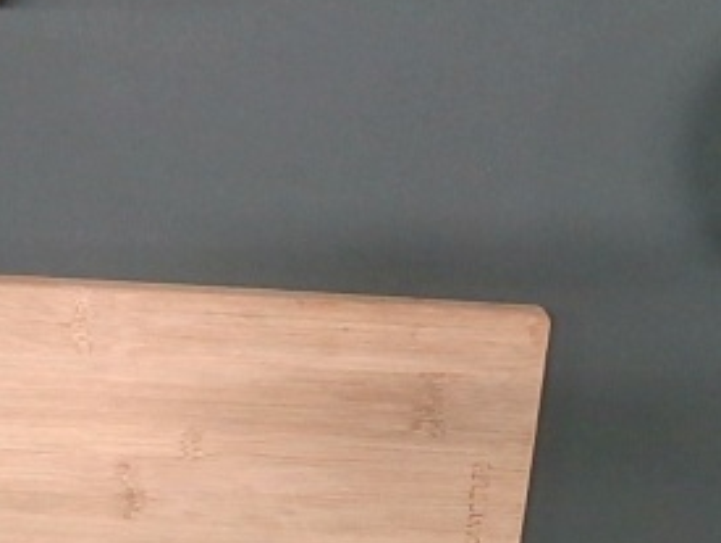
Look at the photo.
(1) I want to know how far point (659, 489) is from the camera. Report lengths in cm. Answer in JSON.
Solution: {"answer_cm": 57.1}
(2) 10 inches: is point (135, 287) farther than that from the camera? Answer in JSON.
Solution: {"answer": true}
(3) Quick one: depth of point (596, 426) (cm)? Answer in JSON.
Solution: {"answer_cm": 55.9}
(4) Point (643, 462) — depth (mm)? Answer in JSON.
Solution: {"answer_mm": 566}
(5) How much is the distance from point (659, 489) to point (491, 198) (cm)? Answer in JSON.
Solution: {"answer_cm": 19.2}
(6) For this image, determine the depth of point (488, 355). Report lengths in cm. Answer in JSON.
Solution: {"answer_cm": 53.2}
